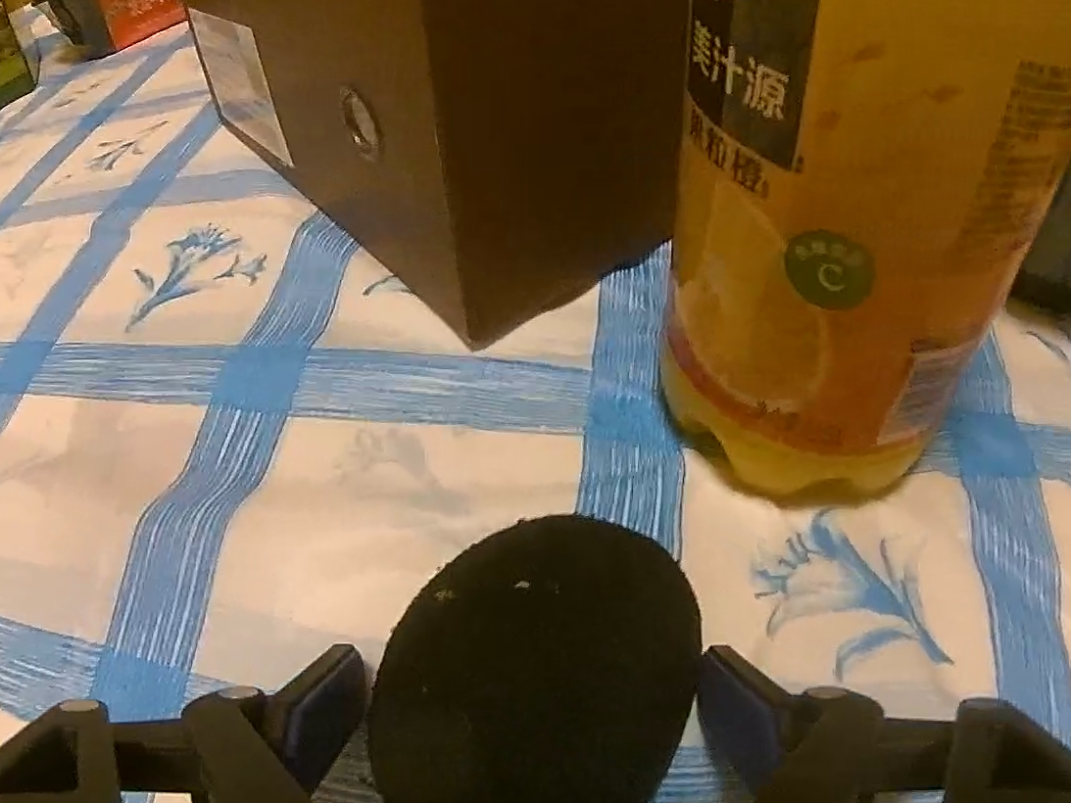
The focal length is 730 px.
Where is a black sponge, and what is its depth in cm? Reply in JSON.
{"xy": [532, 693], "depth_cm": 13.3}
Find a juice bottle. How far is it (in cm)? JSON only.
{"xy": [902, 35], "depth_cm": 8.4}
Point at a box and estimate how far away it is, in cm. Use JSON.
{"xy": [456, 53], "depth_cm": 14.5}
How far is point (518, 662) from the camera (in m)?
0.137
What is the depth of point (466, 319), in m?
0.215
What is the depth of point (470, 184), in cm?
17.8
